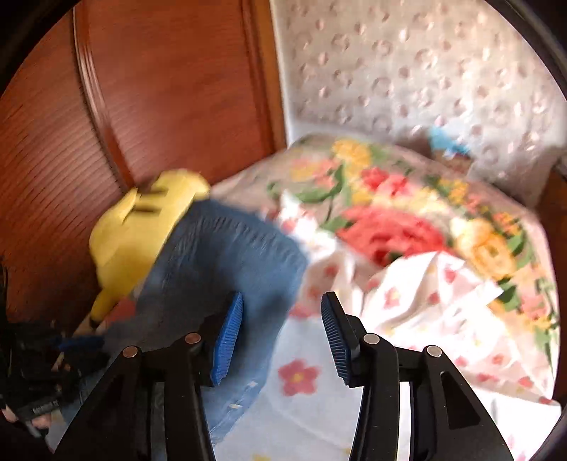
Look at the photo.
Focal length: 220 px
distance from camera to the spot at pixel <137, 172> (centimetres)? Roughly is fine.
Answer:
53 centimetres
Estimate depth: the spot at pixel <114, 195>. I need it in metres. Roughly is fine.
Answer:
0.49 metres
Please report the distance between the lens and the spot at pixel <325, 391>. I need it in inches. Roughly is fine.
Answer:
9 inches
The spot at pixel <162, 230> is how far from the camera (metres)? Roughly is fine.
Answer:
0.49 metres
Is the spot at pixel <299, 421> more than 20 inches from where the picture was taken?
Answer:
No
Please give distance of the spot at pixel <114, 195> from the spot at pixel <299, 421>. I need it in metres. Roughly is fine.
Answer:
0.67 metres
